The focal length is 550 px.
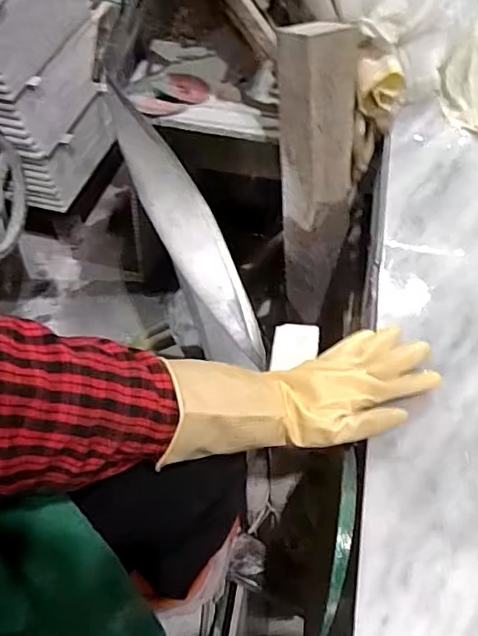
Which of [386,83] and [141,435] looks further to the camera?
[386,83]

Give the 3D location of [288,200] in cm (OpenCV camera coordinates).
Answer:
(8.1, -18.1, 88.5)

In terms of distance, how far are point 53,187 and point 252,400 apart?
3.720 ft

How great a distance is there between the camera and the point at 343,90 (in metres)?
0.775

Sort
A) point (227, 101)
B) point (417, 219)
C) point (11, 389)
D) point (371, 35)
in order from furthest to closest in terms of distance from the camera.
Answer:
1. point (227, 101)
2. point (371, 35)
3. point (417, 219)
4. point (11, 389)

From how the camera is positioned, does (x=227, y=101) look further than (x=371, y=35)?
Yes

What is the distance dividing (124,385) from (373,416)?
0.230 m

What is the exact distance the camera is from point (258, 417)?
17.80 inches

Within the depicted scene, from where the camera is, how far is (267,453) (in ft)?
2.306

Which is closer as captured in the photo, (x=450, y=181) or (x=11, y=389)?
(x=11, y=389)

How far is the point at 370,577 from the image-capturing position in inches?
16.55

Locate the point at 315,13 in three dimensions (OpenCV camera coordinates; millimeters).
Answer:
(112, -424, 817)

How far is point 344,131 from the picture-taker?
0.799 m

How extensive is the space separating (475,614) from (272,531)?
42.6 cm

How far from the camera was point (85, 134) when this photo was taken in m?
1.456

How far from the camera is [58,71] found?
1351 mm

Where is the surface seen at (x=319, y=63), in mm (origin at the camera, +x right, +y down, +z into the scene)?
(106, -321, 733)

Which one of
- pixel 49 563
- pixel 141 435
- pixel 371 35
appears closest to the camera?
pixel 141 435

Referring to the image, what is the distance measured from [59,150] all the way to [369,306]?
1.026 metres

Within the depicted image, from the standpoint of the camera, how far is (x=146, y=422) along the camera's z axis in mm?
389

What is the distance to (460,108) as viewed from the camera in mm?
820

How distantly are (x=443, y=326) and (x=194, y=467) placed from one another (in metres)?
0.304

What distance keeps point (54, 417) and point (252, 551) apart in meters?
0.555
